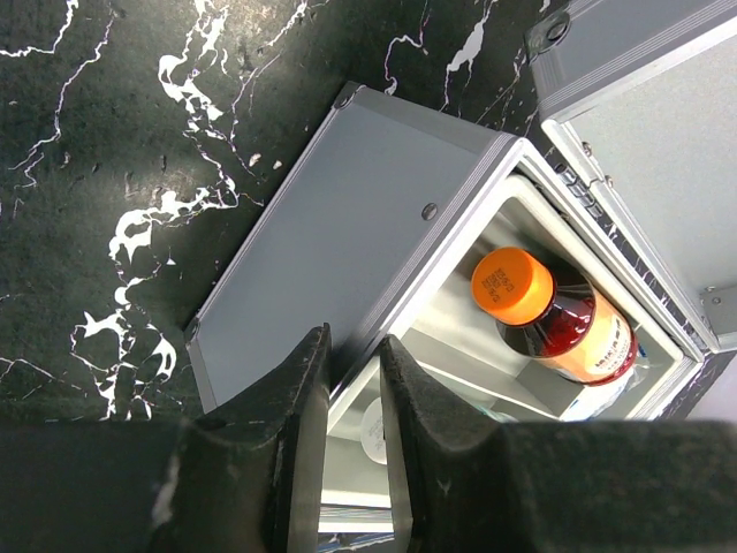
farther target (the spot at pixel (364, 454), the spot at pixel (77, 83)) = The spot at pixel (364, 454).
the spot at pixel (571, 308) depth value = 18.5cm.
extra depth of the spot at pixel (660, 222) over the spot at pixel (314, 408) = 12.3cm.
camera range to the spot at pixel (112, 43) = 16.9cm.
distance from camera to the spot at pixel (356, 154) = 18.7cm.
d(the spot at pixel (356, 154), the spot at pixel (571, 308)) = 10.9cm.
